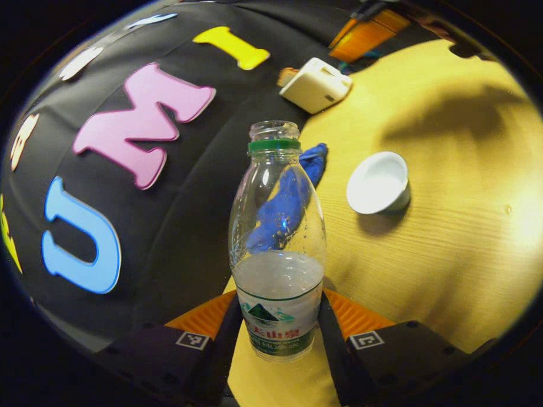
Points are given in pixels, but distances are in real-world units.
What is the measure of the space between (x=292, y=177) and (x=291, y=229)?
0.096 feet

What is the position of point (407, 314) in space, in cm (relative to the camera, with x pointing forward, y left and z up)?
(12.3, -13.9, -13.1)

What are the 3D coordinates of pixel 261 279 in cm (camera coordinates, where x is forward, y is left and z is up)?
(9.2, 0.6, -4.4)

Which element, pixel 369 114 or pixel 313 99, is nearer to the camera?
pixel 369 114

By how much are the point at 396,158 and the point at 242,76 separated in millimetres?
544

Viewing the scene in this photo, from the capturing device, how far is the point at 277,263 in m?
0.091

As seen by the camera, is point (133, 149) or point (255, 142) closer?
point (255, 142)

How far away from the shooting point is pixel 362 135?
0.340m

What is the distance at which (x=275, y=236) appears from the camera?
3.55 inches

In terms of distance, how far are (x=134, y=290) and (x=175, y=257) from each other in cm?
19.4

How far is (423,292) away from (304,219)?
16.8cm

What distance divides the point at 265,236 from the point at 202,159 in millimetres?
436

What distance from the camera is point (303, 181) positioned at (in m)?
0.097

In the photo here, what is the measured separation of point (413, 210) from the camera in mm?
182

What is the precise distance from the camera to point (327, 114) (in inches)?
20.28

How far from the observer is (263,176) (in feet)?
0.310

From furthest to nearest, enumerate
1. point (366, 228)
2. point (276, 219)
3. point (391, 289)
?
point (366, 228) → point (391, 289) → point (276, 219)

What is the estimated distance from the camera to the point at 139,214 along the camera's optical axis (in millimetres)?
390

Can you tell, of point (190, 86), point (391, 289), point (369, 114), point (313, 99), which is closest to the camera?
point (391, 289)

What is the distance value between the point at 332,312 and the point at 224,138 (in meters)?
0.504

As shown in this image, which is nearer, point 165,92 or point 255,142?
point 255,142

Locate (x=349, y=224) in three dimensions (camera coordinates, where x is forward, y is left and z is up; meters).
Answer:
(0.270, -0.117, -0.037)

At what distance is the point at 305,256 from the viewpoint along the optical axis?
0.093 m
